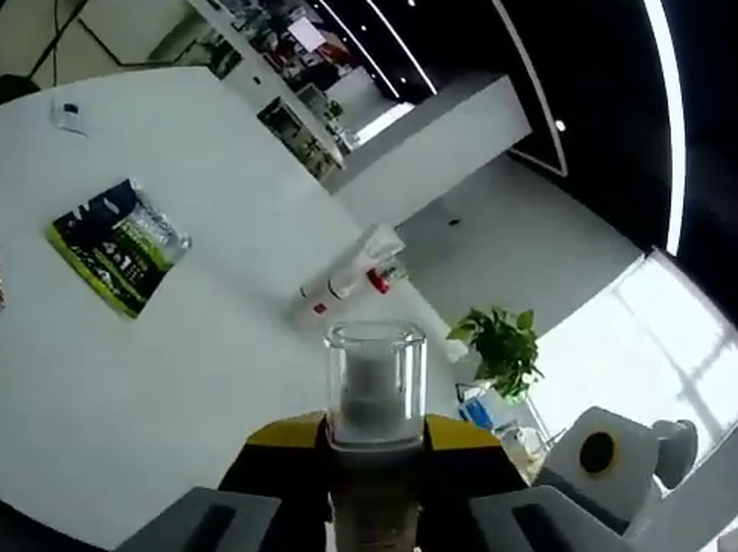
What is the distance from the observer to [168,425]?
0.185 meters

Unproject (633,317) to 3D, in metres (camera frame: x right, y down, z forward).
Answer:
(2.089, 0.340, 1.891)

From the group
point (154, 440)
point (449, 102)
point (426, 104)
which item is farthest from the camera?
point (426, 104)

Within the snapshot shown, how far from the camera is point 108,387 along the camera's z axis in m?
0.158

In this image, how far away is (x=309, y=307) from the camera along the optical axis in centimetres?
42.5

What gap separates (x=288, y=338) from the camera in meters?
0.403

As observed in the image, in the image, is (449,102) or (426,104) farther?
(426,104)

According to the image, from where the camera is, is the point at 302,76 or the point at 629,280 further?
the point at 302,76

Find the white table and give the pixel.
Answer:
(96, 385)

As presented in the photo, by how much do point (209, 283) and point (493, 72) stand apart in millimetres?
3187

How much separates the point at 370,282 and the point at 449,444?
0.374 meters

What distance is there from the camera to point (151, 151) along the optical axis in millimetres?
345

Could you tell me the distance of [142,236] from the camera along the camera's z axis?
26.5 centimetres

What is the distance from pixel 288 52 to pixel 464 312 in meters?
4.408

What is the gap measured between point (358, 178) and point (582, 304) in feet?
7.225

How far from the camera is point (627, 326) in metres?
1.896

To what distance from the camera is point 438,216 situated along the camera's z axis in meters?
3.641

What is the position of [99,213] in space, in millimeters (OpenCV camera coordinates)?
(-255, -57, 221)

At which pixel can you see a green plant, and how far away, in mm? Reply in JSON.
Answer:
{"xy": [499, 347], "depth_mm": 1067}

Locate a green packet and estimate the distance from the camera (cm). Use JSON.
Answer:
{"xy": [119, 245], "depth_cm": 23.0}
